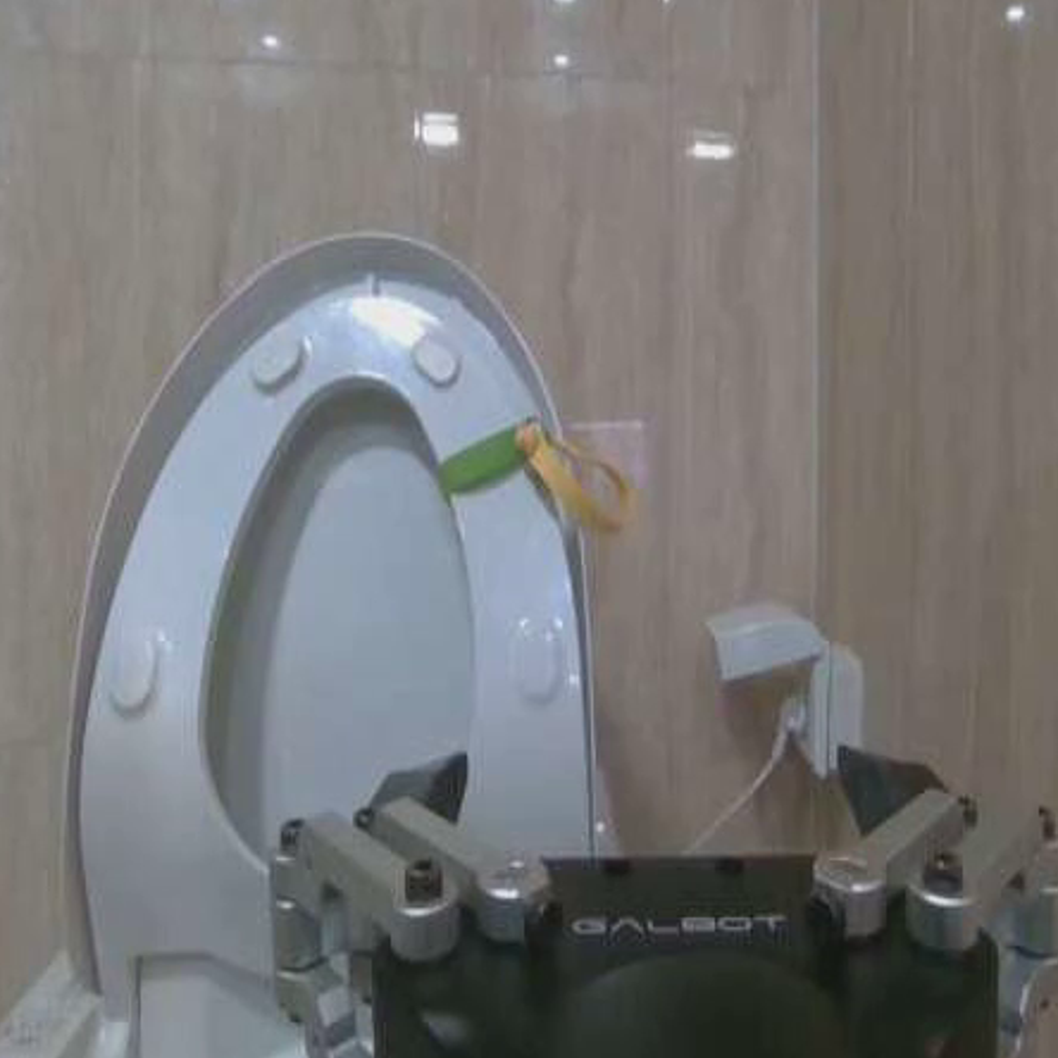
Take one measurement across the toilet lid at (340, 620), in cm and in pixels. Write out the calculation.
Actual span: about 36.6 cm
Opposite edges: (82, 631), (584, 611)
Span in the image = sqrt((584 - 82)^2 + (631 - 611)^2) = 502 px
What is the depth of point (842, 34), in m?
0.867
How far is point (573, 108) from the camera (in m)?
0.914
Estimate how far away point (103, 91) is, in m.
0.869
